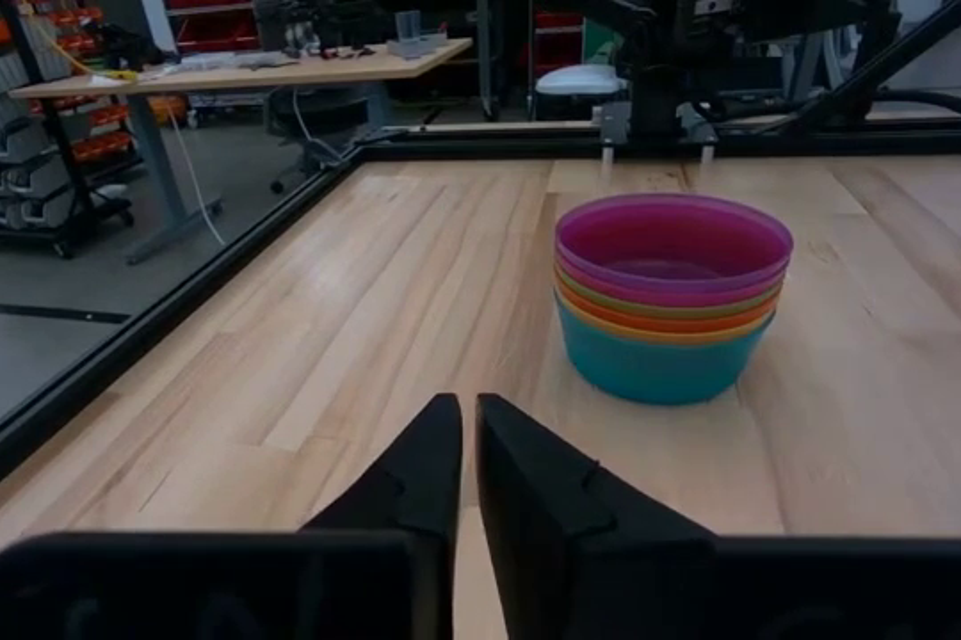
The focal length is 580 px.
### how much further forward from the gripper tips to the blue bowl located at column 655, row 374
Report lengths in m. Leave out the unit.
0.178

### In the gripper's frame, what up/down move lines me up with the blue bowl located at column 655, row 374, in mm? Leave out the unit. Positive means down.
+71

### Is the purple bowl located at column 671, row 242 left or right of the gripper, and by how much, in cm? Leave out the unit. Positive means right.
+14.1

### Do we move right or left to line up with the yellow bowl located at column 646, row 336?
right

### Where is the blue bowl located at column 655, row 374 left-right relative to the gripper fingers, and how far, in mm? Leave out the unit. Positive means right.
+110

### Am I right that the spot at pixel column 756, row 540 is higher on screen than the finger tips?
no

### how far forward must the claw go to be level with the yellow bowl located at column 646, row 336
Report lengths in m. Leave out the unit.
0.171

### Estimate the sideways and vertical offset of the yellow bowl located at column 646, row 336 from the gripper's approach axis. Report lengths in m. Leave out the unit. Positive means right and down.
[+0.100, +0.047]

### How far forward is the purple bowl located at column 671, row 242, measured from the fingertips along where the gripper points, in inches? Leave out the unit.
10.0

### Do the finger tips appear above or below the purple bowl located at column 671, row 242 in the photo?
below

